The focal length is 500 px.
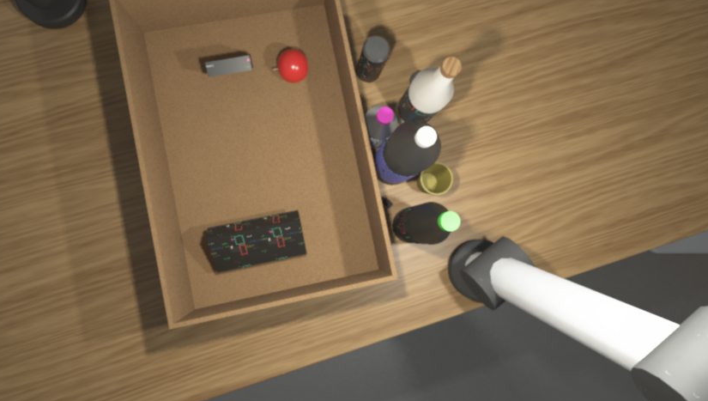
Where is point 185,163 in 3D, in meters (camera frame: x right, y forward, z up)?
(-0.348, 1.024, 0.076)

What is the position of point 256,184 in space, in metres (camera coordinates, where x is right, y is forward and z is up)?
(-0.204, 1.035, 0.034)

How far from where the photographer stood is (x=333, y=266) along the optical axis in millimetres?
1038

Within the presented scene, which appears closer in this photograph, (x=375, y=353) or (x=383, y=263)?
(x=383, y=263)

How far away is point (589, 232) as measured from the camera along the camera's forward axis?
3.612 ft

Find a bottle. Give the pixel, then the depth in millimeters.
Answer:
(407, 152), 804 millimeters

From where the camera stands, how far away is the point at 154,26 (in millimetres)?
1017

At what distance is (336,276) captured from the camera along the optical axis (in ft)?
3.404

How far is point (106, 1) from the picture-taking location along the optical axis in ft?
3.395

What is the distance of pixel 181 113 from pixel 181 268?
1.050 ft

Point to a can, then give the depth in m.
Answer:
[372, 58], 0.943 m

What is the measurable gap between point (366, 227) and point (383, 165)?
17.2 cm

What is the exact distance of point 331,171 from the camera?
41.42 inches

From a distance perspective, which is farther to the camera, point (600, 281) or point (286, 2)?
point (600, 281)

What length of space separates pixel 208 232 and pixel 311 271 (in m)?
0.224

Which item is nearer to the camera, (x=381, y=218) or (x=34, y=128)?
(x=381, y=218)

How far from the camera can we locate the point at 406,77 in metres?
1.086

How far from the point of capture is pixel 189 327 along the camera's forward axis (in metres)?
1.005

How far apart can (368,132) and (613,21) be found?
2.190 feet
